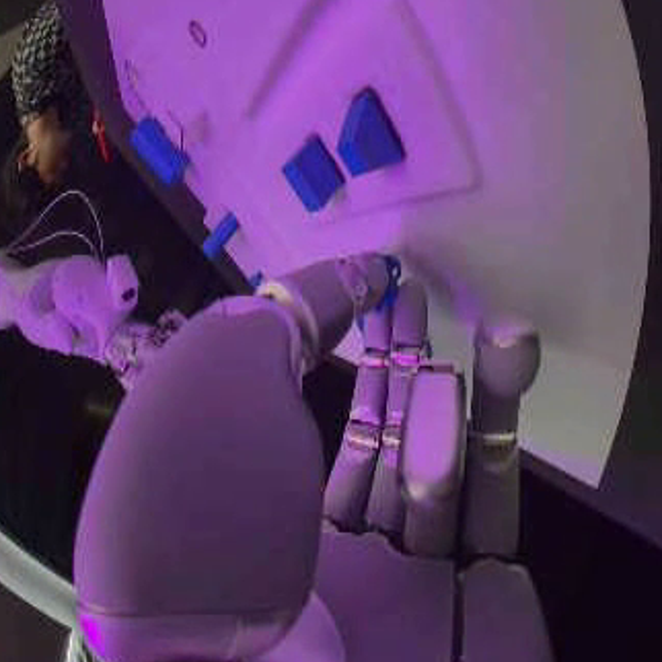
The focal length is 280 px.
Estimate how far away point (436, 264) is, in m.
0.115
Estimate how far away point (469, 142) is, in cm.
6.6
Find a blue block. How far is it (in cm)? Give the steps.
Location: (369, 140)
Endpoints: (350, 109), (381, 167)
Apparent size = sqrt((381 - 350)^2 + (167 - 109)^2) = 66 px
Physical size: about 1.9 cm
Distance from the camera = focal length * physical size / apparent size = 280 * 1.9 / 66 = 8.1 cm
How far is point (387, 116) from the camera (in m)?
0.074
